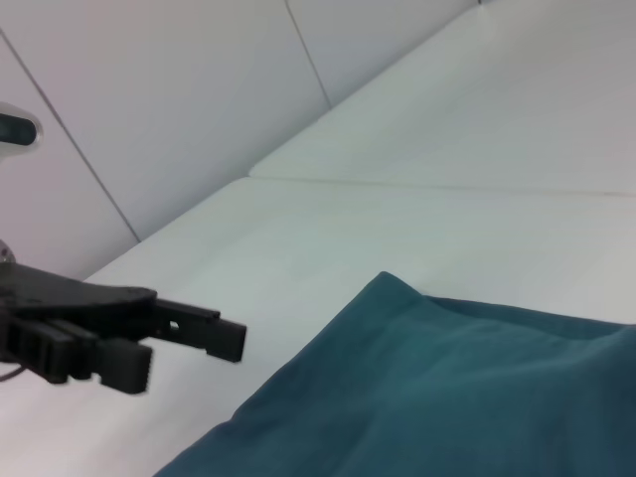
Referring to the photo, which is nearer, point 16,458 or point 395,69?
point 16,458

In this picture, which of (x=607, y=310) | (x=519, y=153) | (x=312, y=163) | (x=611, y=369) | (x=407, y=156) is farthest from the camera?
(x=312, y=163)

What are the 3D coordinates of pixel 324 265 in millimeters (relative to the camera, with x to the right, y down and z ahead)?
(0, 22, 541)

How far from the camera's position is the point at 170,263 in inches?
28.12

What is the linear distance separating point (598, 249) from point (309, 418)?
0.22 m

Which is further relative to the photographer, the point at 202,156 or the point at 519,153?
the point at 202,156

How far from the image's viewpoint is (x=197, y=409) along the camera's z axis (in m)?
0.44

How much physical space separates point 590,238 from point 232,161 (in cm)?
62.6

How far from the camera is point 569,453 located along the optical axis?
22.4 cm

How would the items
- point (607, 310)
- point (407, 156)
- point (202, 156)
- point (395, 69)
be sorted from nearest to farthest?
point (607, 310) < point (407, 156) < point (202, 156) < point (395, 69)

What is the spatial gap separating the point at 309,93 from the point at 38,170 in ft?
1.40

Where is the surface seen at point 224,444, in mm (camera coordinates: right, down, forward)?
(-57, 115, 344)

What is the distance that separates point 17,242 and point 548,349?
71.8cm

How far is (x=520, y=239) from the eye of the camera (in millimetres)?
444

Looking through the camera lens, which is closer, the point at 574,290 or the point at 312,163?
the point at 574,290

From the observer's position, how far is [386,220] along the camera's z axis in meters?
0.56

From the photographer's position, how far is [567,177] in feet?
1.61

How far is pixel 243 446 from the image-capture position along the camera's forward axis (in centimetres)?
33.5

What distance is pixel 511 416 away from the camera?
0.831 feet

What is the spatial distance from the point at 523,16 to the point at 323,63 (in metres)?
0.32

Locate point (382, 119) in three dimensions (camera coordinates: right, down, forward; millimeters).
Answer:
(79, -166, 822)

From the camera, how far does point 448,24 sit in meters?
1.11

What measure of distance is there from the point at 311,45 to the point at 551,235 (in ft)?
2.13
